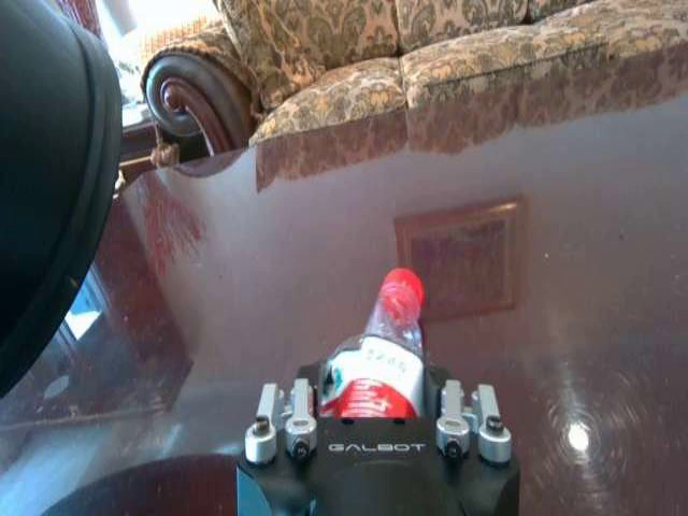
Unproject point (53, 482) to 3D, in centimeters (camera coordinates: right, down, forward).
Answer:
(-21.8, 12.1, 25.8)

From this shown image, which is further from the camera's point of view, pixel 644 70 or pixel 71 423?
pixel 644 70

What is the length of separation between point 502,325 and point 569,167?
24.7cm

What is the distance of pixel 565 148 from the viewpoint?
45.9cm

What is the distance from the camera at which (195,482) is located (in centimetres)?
23.4

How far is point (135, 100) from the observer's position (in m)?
1.552

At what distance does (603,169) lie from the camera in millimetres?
404

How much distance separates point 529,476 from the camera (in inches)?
7.56

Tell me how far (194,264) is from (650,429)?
0.454m

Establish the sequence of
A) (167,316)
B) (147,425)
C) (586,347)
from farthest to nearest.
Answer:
(167,316) → (147,425) → (586,347)

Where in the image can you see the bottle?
(378, 360)

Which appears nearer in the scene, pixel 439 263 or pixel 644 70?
pixel 439 263

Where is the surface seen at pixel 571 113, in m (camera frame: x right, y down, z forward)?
(0.348, -0.175, 0.539)

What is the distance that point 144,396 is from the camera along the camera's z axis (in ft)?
0.987

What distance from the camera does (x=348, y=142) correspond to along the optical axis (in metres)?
0.663

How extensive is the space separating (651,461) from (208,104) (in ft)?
4.074

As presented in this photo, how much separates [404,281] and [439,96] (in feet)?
2.862

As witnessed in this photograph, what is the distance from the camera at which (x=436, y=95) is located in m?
1.027
